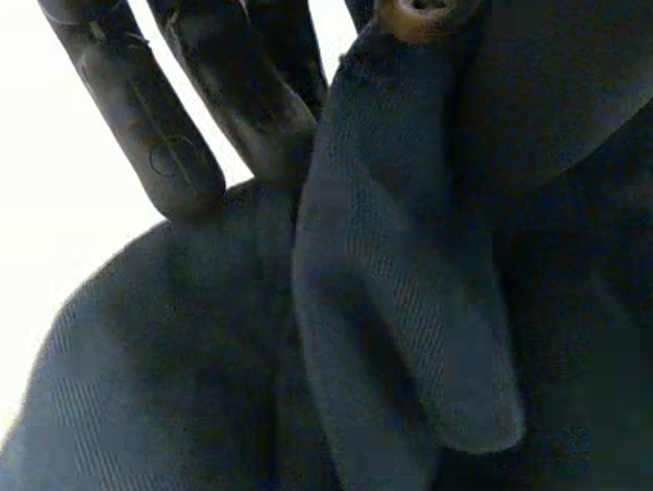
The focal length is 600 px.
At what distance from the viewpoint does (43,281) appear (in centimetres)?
51.9

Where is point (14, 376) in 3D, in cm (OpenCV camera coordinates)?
(-25.5, 10.7, 50.5)

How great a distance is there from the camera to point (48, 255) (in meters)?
0.52

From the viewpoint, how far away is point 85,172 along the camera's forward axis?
539 millimetres

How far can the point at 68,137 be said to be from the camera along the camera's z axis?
53.8 centimetres

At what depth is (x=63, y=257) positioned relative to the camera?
0.53 m

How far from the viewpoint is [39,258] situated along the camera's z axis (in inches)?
20.47

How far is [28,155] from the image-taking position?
1.728ft

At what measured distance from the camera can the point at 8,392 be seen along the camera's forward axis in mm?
502

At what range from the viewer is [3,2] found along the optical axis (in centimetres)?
53.4
